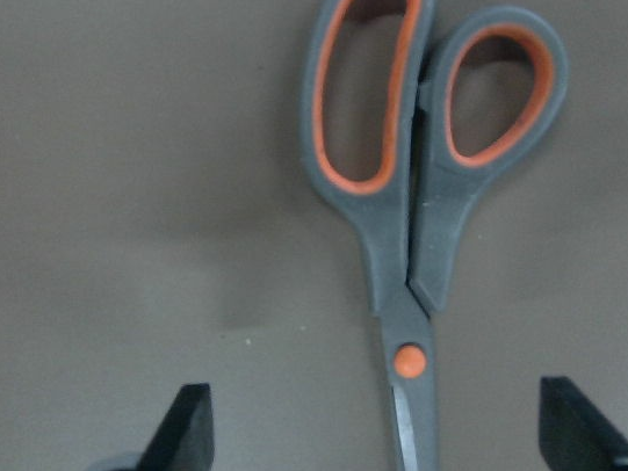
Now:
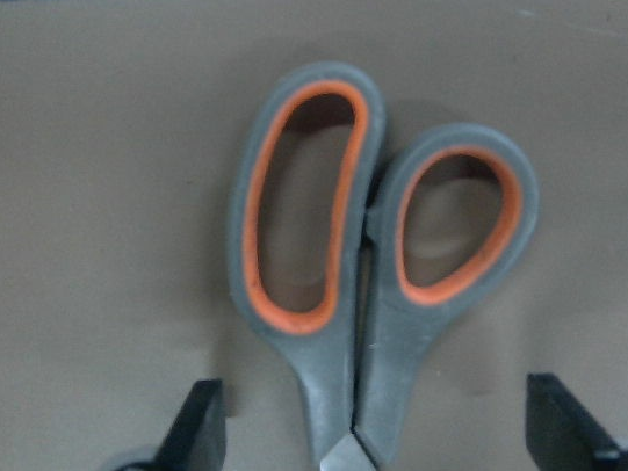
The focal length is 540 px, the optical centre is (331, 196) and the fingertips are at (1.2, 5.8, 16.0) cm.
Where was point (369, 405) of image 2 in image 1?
[423, 257]
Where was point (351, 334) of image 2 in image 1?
[406, 194]
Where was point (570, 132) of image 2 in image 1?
[593, 17]
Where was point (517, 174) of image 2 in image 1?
[549, 48]
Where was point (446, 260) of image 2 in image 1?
[486, 132]
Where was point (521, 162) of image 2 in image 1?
[553, 38]
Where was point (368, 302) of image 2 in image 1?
[420, 168]
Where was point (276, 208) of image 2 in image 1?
[337, 89]
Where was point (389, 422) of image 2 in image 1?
[440, 273]
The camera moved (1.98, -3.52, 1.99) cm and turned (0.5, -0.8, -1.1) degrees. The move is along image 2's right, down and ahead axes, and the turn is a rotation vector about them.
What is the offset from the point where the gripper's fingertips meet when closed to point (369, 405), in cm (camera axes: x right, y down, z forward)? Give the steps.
In image 1: (423, 257)
Lens distortion: small
With the camera's turn undone = (423, 257) rotated by (-0.5, 0.8, 1.1) degrees = (430, 264)
Shift in y = 264 - 405 = -141 px
Pixels from centre = 264 - 196 = 68 px
Depth = (focal length * move down - pixels from centre * move ahead) / shift = (540 * (-3.52) - 68 * 1.99) / (-141) = (-1900.8 - 135.32) / (-141) = -2036.12 / (-141) = 14.4 cm
Right of the camera = (x - centre x) * depth / focal length = (369 - 331) * 14.4 / 540 = 1.0 cm
Down from the camera = (y - centre y) * depth / focal length = (405 - 196) * 14.4 / 540 = 5.6 cm
From the fingertips = (right, down, depth) - fingertips = (1.0, 5.6, 14.4) - (1.2, 5.8, 16.0) = (-0.2, -0.2, -1.6) cm
Would closing now pinch that exact spot? yes
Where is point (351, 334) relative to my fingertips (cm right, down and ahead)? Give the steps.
In image 1: (406, 194)
Lens distortion: small
With the camera's turn undone = (406, 194) rotated by (-0.5, 0.8, 1.1) degrees = (414, 200)
Shift in y = 200 - 334 = -134 px
Pixels from centre = 200 - 196 = 4 px
Depth = (focal length * move down - pixels from centre * move ahead) / shift = (540 * (-3.52) - 4 * 1.99) / (-134) = (-1900.8 - 7.96) / (-134) = -1908.76 / (-134) = 14.2 cm
Right of the camera = (x - centre x) * depth / focal length = (351 - 331) * 14.2 / 540 = 0.5 cm
Down from the camera = (y - centre y) * depth / focal length = (334 - 196) * 14.2 / 540 = 3.6 cm
From the fingertips = (right, down, depth) - fingertips = (0.5, 3.6, 14.2) - (1.2, 5.8, 16.0) = (-0.7, -2.2, -1.8) cm
Would closing now pinch that exact spot? no
